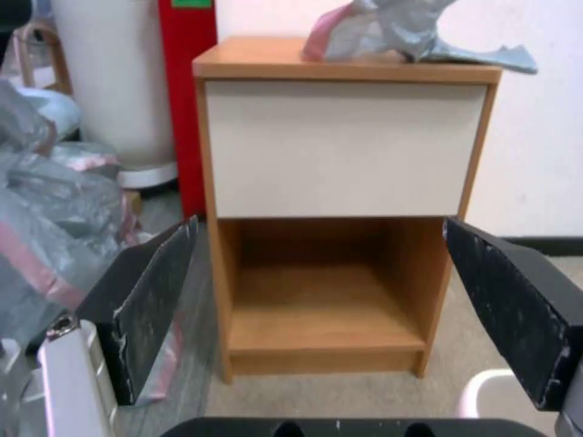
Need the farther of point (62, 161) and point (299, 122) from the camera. point (62, 161)
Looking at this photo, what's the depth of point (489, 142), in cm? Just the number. 73.6
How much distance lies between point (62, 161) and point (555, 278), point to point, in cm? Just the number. 99.3
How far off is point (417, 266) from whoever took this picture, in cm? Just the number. 58.2
